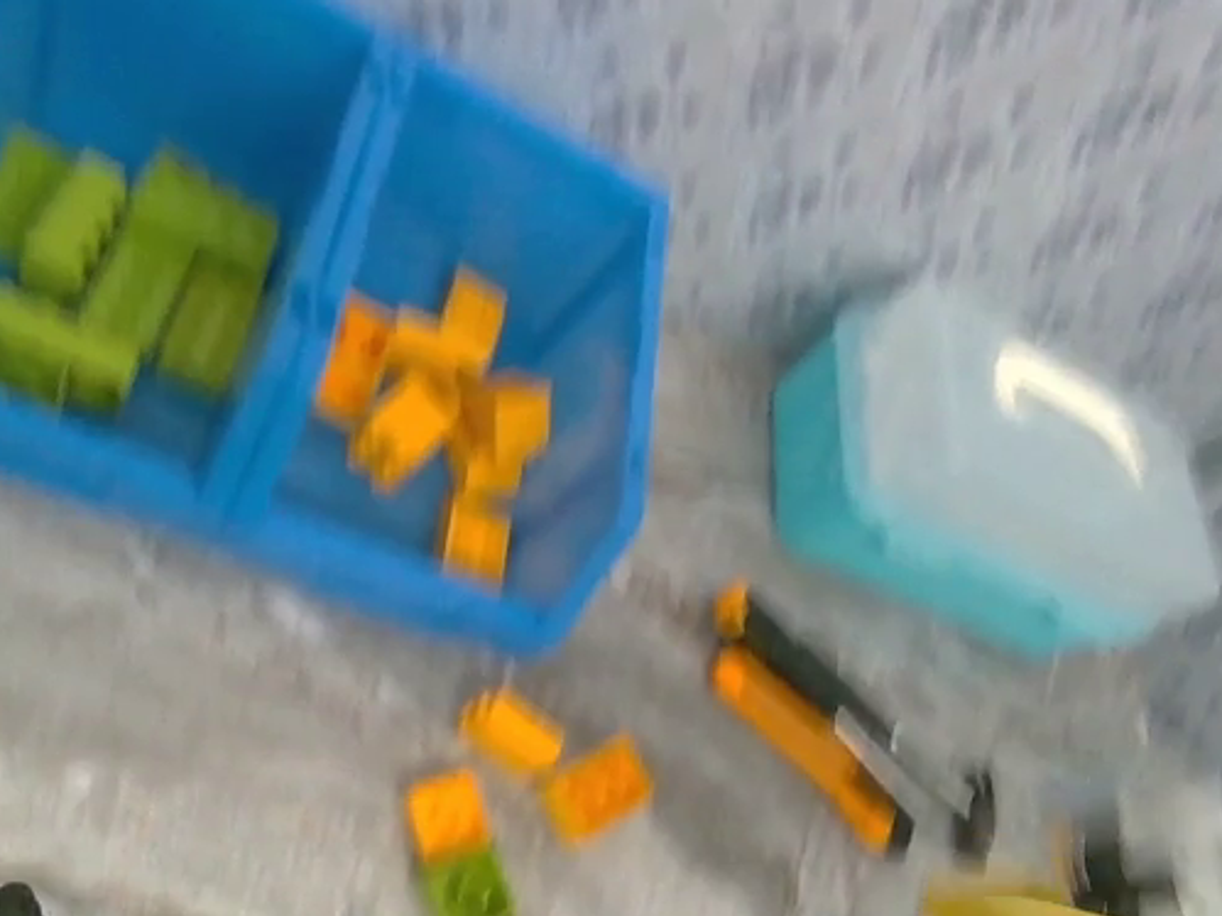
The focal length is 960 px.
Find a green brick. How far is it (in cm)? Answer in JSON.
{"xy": [466, 887], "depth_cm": 40.1}
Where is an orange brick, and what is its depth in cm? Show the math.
Location: (606, 784)
Edge pixels: (580, 760), (616, 821)
Size in the image = √((616 − 580)² + (821 − 760)²) = 71 px
Real size ≈ 3.4 cm
Depth = focal length × real size / size in the image = 960 × 3.4 / 71 = 46.0 cm
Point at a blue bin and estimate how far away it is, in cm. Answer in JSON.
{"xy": [395, 123], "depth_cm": 41.3}
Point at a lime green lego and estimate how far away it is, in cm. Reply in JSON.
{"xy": [18, 184], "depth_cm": 42.5}
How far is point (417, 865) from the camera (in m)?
0.414
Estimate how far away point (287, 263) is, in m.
0.402
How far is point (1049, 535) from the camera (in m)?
0.543
